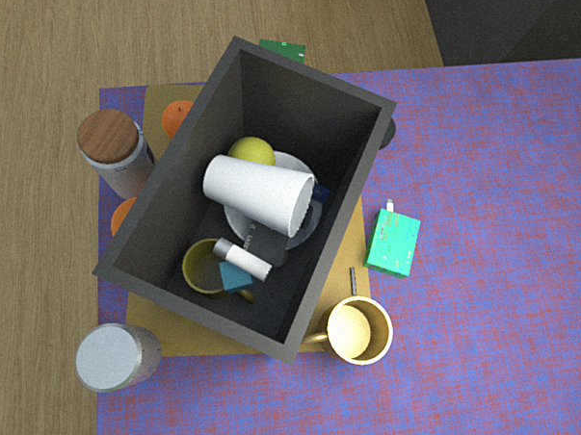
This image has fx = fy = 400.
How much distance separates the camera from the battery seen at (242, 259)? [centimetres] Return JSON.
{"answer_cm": 46.1}
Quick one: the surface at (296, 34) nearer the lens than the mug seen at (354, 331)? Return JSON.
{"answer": false}
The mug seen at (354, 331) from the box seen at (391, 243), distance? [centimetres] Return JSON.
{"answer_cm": 14.0}
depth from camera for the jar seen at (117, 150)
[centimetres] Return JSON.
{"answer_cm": 48.1}
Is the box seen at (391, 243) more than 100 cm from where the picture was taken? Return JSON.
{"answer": false}
